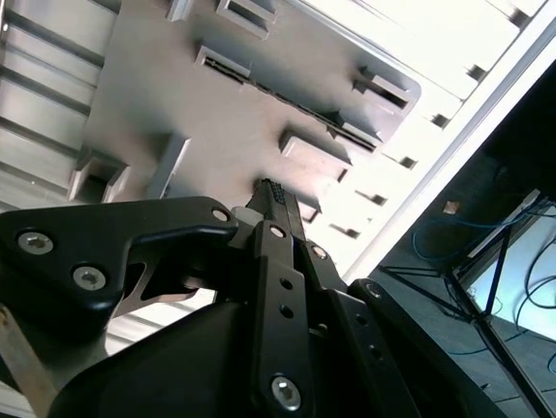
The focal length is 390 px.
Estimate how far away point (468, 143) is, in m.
0.307
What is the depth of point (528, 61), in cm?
27.4
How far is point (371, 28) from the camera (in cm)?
26.3
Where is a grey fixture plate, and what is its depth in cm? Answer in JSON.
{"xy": [159, 92], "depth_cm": 28.3}
